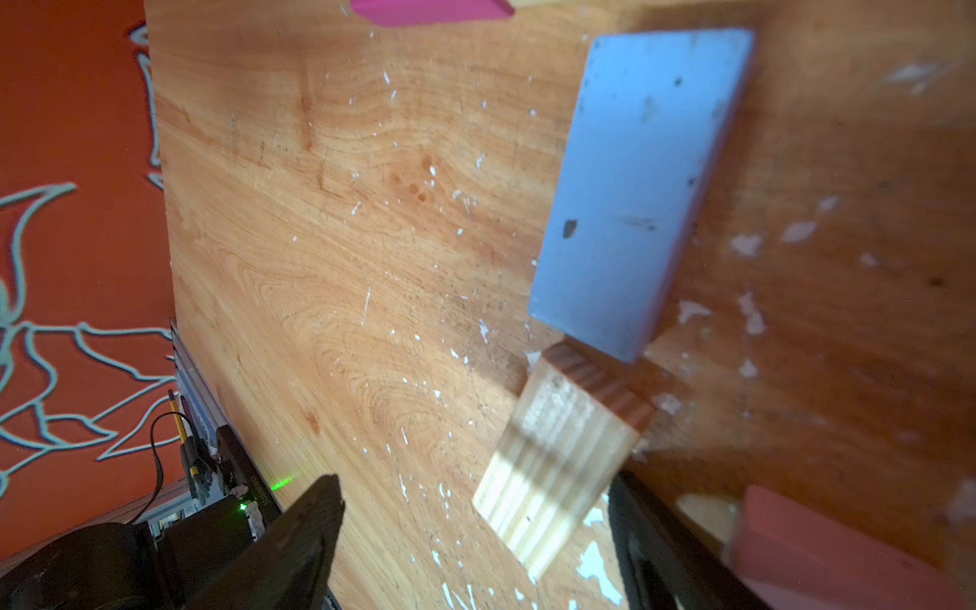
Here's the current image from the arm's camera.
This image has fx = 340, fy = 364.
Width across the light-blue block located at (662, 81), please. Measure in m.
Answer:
I'd say 0.029 metres.
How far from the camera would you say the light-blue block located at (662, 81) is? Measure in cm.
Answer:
The light-blue block located at (662, 81) sits about 6.6 centimetres away.
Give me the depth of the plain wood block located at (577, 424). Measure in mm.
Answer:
The plain wood block located at (577, 424) sits about 84 millimetres away.
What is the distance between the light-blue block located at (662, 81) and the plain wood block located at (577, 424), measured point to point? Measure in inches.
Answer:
My estimate is 2.8 inches.
